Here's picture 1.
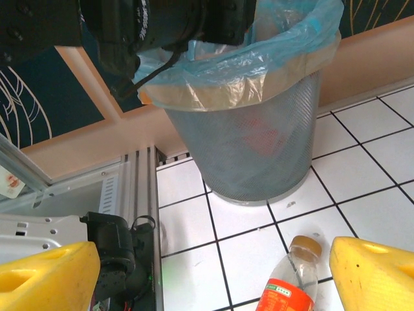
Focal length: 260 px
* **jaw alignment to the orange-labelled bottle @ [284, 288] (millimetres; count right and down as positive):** 88, 197
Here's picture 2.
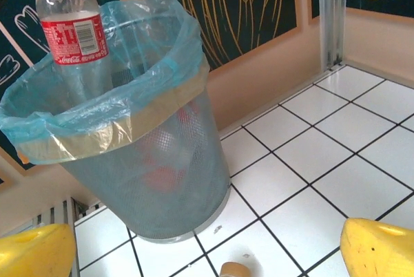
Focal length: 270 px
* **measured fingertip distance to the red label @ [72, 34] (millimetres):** 265
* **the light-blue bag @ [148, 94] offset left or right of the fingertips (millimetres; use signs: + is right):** -50
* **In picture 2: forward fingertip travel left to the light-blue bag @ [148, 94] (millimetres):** 172
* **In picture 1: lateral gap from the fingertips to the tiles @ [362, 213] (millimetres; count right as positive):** 234
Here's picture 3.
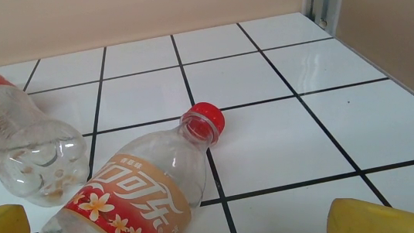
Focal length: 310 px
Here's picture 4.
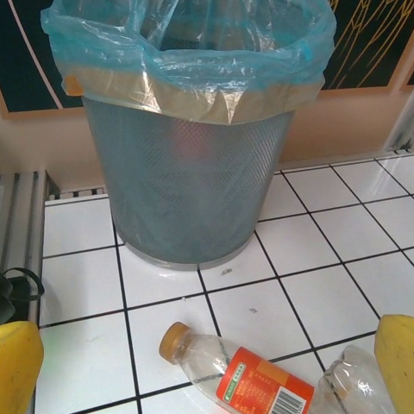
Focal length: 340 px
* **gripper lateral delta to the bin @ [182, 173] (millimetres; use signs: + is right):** -18
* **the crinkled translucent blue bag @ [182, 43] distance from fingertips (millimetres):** 424
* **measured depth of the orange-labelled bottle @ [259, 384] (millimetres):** 301
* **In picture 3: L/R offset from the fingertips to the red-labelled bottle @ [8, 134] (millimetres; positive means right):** -126
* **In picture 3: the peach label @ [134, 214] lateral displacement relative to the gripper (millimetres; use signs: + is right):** -19
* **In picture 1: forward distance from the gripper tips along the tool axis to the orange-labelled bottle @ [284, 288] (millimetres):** 130
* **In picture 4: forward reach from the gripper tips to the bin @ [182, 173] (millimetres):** 232
